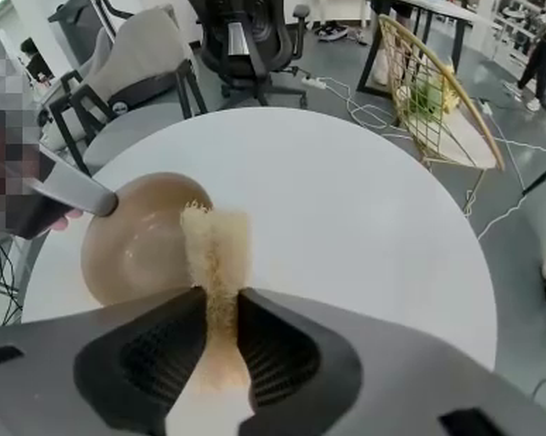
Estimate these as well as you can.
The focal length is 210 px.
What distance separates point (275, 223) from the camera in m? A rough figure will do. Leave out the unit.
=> 0.21
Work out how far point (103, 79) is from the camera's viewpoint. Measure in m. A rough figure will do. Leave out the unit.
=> 0.57
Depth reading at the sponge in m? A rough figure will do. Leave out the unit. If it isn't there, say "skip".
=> 0.11
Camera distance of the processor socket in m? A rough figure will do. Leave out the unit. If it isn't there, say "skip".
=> skip
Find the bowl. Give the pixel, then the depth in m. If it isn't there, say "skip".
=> (133, 241), 0.17 meters
